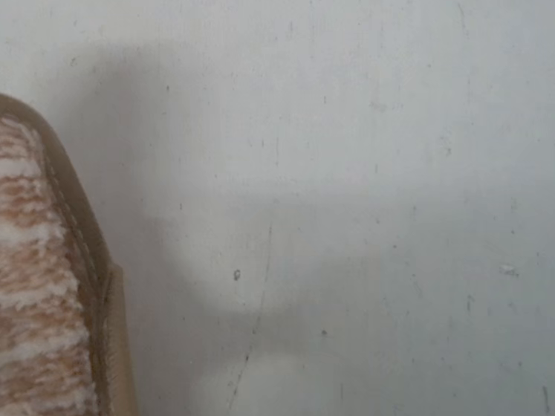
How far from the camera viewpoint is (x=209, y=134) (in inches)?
6.24

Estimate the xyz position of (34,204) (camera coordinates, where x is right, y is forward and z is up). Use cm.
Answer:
(-6.0, 11.5, 0.0)

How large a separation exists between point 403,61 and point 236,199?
6.3 cm

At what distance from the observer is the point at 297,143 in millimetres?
160

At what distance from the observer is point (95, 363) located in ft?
0.40

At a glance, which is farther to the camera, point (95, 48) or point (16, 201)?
point (95, 48)

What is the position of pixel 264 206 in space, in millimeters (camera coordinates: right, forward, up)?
(-5, 157, 1)

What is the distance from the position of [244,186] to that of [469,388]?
75 millimetres

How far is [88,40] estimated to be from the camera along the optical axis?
6.28 inches

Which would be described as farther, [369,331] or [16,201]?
[369,331]

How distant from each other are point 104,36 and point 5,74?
38 mm

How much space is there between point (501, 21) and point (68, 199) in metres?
0.14

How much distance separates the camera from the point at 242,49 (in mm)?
163

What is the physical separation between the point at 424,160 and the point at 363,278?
37 millimetres

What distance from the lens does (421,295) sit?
0.516 feet

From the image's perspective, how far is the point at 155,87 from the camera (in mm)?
159

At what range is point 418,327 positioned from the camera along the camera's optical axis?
156 millimetres

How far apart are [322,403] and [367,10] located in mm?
111

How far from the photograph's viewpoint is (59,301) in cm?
11.7

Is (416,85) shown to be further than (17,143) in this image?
Yes

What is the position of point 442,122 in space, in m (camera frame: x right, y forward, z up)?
(0.045, 0.165, 0.024)
